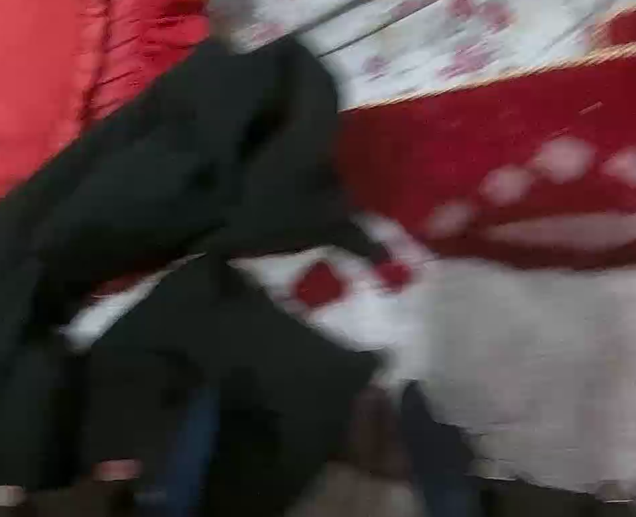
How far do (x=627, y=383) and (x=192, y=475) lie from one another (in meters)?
0.119

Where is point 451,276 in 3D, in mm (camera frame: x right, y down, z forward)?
(48, 6, 143)

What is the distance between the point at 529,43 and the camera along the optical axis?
0.247 m

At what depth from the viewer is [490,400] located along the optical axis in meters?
0.110

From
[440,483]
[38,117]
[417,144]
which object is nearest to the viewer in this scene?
[440,483]

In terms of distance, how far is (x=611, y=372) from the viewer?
0.313 ft

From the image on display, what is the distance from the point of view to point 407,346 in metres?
0.134

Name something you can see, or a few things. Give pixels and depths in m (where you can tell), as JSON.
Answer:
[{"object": "pants", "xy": [133, 200]}, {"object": "cushion", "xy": [47, 37], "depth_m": 0.217}]

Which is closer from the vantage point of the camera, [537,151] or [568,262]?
[568,262]

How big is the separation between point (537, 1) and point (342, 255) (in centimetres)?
25.7

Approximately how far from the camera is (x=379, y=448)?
11.5 cm

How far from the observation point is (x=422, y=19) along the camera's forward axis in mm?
261

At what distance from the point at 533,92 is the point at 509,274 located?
0.116 m

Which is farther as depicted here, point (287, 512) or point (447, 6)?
point (447, 6)

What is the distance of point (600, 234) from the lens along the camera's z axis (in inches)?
4.85

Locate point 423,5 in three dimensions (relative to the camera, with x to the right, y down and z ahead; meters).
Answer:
(0.078, -0.186, 0.255)

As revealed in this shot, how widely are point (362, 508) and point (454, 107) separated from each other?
19.1cm

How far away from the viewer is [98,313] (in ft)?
0.618
